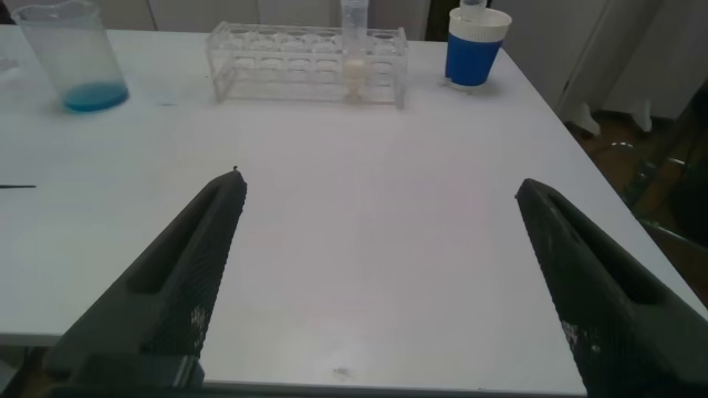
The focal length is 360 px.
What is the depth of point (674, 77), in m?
1.609
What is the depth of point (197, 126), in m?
0.413
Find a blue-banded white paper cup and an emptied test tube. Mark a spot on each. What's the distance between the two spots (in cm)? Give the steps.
Blue-banded white paper cup: at (476, 38), depth ≈ 44.4 cm
Emptied test tube: at (355, 48), depth ≈ 43.2 cm
Gap in the image plane ≈ 15.1 cm
Depth gap = 44.4 − 43.2 = 1.2 cm
Distance = √(gap in the image plane² + depth gap²) = √(15.1² + 1.2²) = 15.1 cm
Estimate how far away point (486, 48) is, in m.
0.452
